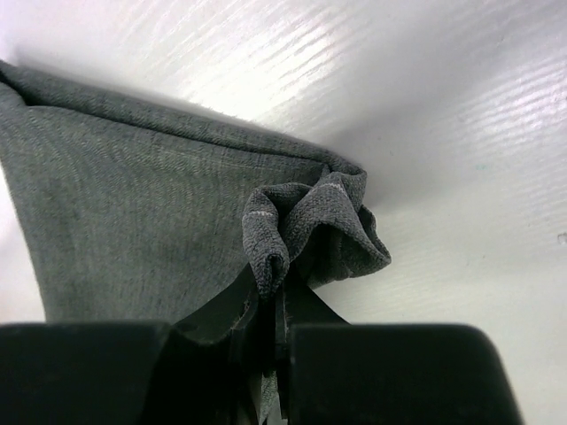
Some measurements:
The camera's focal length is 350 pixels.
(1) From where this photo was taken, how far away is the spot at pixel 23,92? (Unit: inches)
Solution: That's 6.8 inches.
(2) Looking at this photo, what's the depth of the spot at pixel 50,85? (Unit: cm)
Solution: I'd estimate 16.5 centimeters.
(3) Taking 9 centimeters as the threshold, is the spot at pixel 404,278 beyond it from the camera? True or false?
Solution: true
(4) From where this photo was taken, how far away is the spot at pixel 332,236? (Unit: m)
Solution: 0.139 meters, roughly.
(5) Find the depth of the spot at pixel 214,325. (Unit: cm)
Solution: The camera is 7.5 centimeters from the spot at pixel 214,325.
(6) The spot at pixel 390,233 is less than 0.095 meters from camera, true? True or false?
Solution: false
